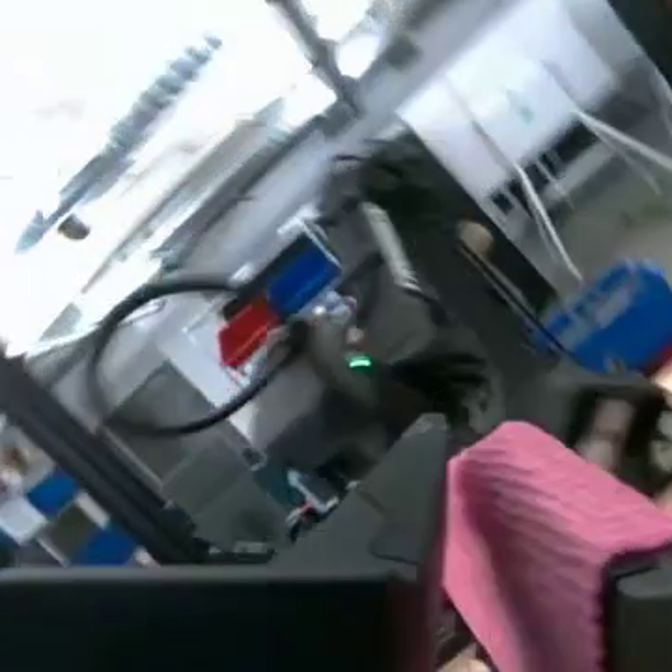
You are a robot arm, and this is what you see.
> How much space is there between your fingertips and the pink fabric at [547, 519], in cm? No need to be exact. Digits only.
3
